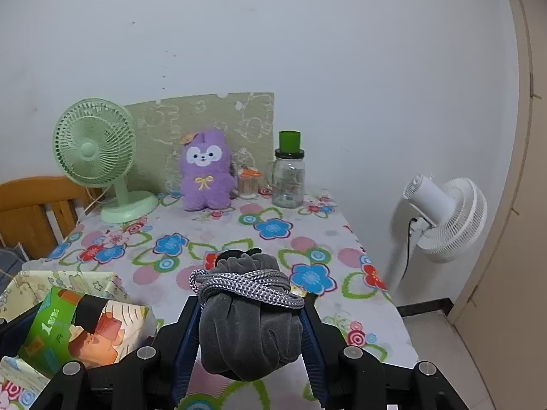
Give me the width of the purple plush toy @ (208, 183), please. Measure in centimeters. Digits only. 12.5
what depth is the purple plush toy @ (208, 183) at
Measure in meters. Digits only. 0.617
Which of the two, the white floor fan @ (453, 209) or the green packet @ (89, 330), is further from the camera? white floor fan
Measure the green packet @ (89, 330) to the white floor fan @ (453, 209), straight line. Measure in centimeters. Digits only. 84.6
